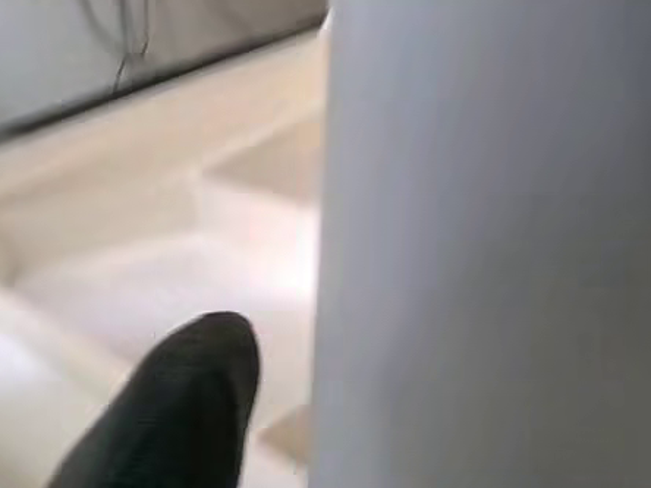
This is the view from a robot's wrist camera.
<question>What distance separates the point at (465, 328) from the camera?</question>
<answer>0.049 metres</answer>
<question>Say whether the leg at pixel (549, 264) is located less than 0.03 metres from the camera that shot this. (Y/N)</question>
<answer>N</answer>
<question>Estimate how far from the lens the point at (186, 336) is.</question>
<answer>0.081 metres</answer>
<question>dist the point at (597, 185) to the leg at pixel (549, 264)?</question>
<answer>0.007 metres</answer>
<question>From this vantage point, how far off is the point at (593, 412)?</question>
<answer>0.051 metres</answer>
